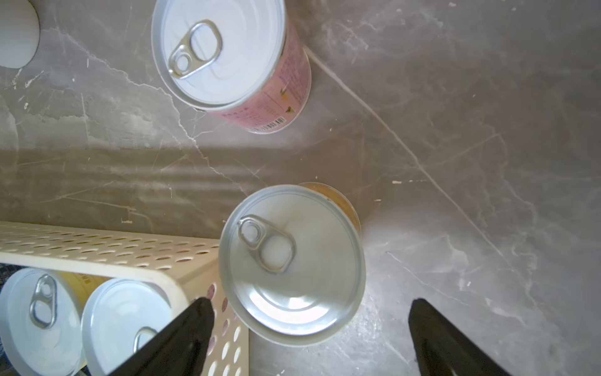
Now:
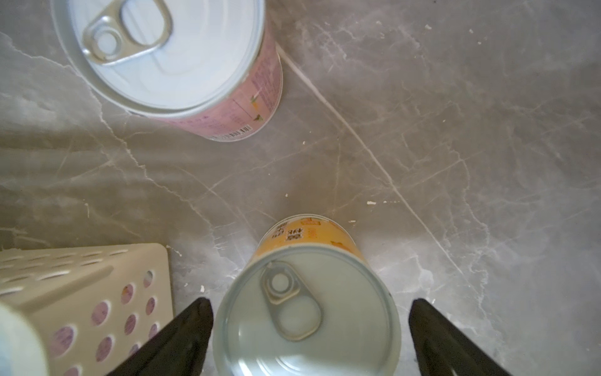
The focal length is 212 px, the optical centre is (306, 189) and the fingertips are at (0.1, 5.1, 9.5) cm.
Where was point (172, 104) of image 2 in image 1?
[222, 100]
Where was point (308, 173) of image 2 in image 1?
[335, 156]
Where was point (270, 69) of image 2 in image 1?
[294, 66]
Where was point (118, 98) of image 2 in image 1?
[189, 100]
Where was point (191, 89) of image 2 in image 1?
[234, 87]
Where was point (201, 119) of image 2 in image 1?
[243, 111]
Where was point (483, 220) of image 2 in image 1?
[527, 198]
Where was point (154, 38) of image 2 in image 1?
[211, 54]
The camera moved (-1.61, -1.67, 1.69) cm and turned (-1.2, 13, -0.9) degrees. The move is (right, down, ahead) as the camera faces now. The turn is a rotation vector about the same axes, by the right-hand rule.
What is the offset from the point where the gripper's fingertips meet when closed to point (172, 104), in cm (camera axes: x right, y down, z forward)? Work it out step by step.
In image 1: (222, 100)
Lens distortion: small, but non-square pixels can throw off triangulation
Depth by eye ≈ 8.2 cm
Right of the camera ≈ -5.2 cm
Down from the camera ≈ -3.1 cm
From the fingertips = (right, down, depth) - fingertips = (-5.2, -3.1, 8.2) - (0.1, 5.1, 9.5) = (-5.3, -8.2, -1.3) cm
If I closed now, would that point be between the fingertips? no
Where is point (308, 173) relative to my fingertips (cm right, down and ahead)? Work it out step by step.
In image 1: (335, 156)
Lens distortion: small
Corrected for the turn = (335, 156) rotated by (1.2, -13, 0.9) degrees = (287, 152)
Parallax in x = 287 - 308 = -21 px
Pixels from centre = 287 - 306 = -19 px
Depth = (focal length · move right - pixels from centre · move ahead) / parallax = (212 · (-1.61) - (-19) · 1.69) / (-21) = (-341.32 - (-32.11)) / (-21) = -309.21 / (-21) = 14.7 cm
Right of the camera = (x - centre x) · depth / focal length = (308 - 306) · 14.7 / 212 = 0.1 cm
Down from the camera = (y - centre y) · depth / focal length = (173 - 189) · 14.7 / 212 = -1.1 cm
From the fingertips = (right, down, depth) - fingertips = (0.1, -1.1, 14.7) - (0.1, 5.1, 9.5) = (0.0, -6.2, 5.2) cm
If I closed now, would that point be between the fingertips? no
